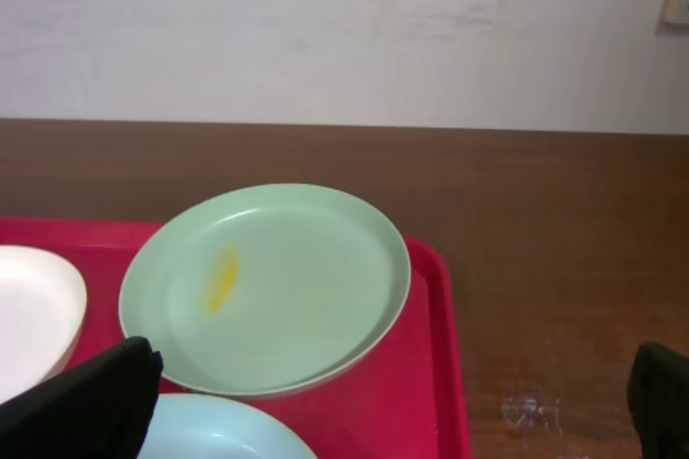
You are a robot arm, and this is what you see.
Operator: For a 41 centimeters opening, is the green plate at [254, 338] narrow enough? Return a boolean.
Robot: True
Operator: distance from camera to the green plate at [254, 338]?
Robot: 30.9 centimeters.
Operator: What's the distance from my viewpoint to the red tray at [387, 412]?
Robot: 27.0 centimeters.
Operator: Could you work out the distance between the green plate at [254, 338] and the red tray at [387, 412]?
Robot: 9.6 centimeters.
